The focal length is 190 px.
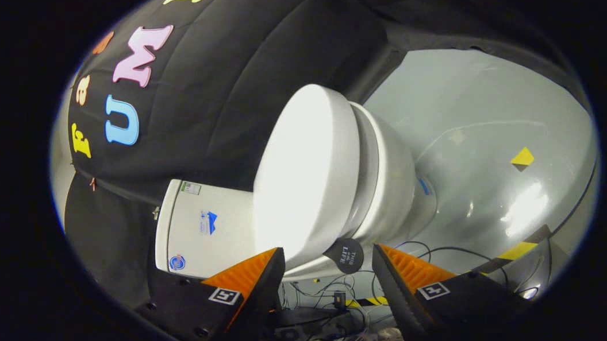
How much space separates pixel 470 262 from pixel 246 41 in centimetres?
112.9

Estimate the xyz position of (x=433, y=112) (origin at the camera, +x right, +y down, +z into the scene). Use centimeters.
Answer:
(42.8, -22.9, 49.2)

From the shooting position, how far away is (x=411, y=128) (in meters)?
0.568

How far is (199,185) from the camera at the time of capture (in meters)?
0.554

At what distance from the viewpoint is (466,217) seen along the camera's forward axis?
0.330 m

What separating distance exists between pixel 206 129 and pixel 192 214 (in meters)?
0.541

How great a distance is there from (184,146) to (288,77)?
66.2cm

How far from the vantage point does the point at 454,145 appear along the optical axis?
403 millimetres

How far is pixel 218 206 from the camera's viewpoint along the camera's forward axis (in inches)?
20.66

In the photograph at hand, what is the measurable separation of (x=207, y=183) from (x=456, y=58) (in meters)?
1.476

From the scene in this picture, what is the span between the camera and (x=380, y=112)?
717 mm

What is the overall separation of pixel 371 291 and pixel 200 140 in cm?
105.7

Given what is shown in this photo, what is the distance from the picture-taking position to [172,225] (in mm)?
417

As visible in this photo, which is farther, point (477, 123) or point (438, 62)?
point (438, 62)

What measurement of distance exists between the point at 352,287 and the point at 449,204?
1.537 ft

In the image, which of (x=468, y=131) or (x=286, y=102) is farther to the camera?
(x=286, y=102)

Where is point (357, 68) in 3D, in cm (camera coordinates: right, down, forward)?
(24.4, -56.8, 75.6)

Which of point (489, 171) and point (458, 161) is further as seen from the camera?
point (458, 161)

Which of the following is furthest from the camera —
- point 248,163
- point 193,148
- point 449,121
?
point 248,163

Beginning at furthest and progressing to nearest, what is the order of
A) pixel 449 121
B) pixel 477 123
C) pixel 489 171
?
1. pixel 449 121
2. pixel 477 123
3. pixel 489 171

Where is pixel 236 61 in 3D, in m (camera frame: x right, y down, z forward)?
(-0.298, -0.515, 0.621)

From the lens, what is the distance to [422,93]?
533 mm

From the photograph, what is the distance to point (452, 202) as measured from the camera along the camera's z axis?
0.379 metres
